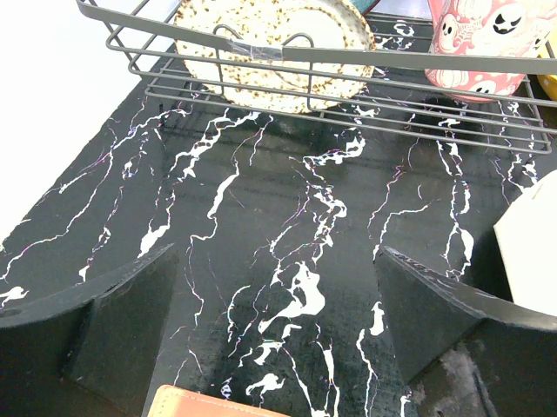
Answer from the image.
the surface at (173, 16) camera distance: 0.433 m
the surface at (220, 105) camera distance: 0.311 m
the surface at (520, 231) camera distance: 0.220 m
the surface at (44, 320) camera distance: 0.069 m
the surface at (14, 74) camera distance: 0.273 m
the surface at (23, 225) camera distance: 0.270 m
